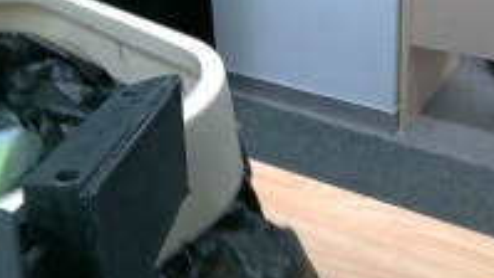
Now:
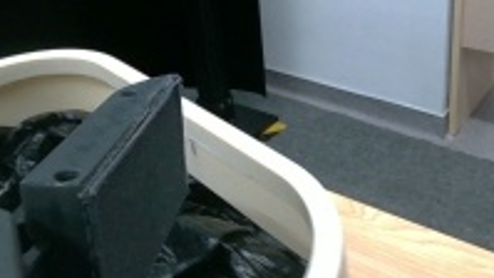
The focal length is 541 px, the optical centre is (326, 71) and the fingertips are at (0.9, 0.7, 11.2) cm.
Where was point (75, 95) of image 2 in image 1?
[21, 21]
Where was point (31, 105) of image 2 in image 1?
out of view
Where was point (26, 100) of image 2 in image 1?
out of view
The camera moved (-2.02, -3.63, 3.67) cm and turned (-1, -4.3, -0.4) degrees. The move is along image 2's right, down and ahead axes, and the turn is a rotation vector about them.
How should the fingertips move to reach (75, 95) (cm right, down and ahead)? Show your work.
In image 1: (21, 21)
Lens distortion: small
Without the rotation = (21, 21) rotated by (1, 4.3, 0.4) degrees = (72, 12)
Shift in y = 12 - 95 = -83 px
Pixels from centre = 12 - 71 = -59 px
Depth = (focal length * move down - pixels from centre * move ahead) / shift = (541 * (-3.63) - (-59) * 3.67) / (-83) = (-1963.83 - (-216.53)) / (-83) = -1747.3 / (-83) = 21.1 cm
Right of the camera = (x - centre x) * depth / focal length = (75 - 326) * 21.1 / 541 = -9.8 cm
Down from the camera = (y - centre y) * depth / focal length = (95 - 71) * 21.1 / 541 = 0.9 cm
From the fingertips = (right, down, depth) - fingertips = (-9.8, 0.9, 21.1) - (0.9, 0.7, 11.2) = (-10.7, 0.2, 9.9) cm
Between the fingers? no
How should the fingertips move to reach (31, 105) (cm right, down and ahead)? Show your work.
In image 1: out of view, so can't triangulate
Depth ≈ 21.0 cm
Right of the camera = (x - centre x) * depth / focal length = (31 - 326) * 21.0 / 541 = -11.5 cm
Down from the camera = (y - centre y) * depth / focal length = (105 - 71) * 21.0 / 541 = 1.3 cm
From the fingertips = (right, down, depth) - fingertips = (-11.5, 1.3, 21.0) - (0.9, 0.7, 11.2) = (-12.4, 0.6, 9.8) cm
Between the fingers? no
